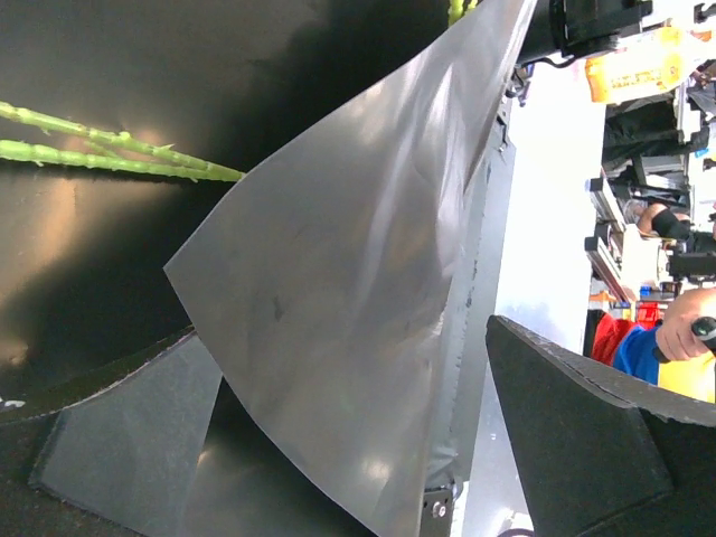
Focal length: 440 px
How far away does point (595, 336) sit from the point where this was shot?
About 104.9 centimeters.
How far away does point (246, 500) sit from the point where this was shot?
About 25.9 centimeters.
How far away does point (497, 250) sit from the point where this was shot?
About 52.3 centimeters.
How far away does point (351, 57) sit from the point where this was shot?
About 31.7 centimeters.
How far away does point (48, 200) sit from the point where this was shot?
About 17.5 centimeters.
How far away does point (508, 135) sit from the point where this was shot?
About 54.0 centimeters.
